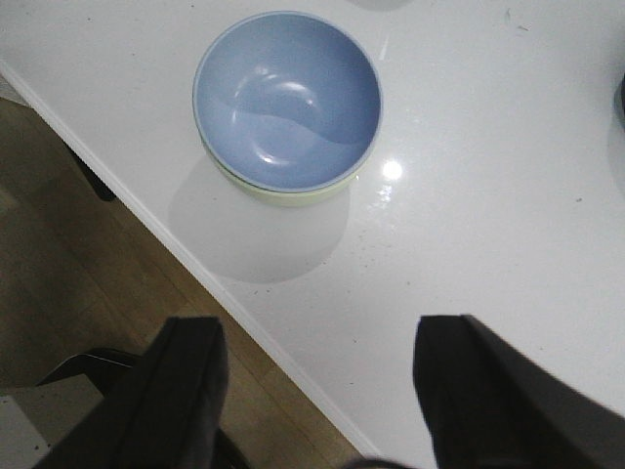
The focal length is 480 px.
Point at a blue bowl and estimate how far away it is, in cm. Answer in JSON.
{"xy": [287, 105], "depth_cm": 39.1}
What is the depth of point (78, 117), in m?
0.410
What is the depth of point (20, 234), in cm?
108.5
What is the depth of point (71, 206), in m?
1.119
